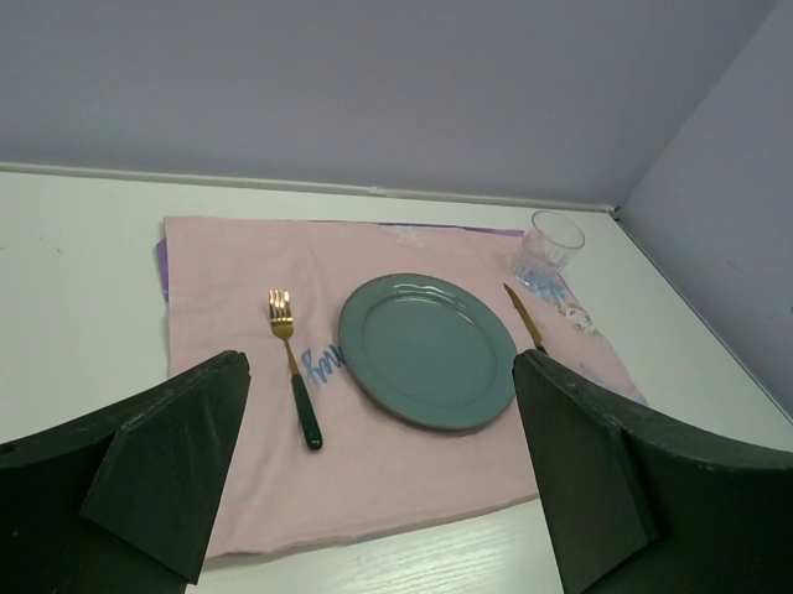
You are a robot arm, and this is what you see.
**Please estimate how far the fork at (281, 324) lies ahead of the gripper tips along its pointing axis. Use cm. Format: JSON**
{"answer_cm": 23.3}

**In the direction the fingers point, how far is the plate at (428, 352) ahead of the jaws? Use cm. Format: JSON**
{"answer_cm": 23.1}

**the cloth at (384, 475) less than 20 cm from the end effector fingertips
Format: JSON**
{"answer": false}

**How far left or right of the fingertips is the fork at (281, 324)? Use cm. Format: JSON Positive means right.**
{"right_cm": -12.2}

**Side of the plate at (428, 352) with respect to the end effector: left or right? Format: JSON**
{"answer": "right"}

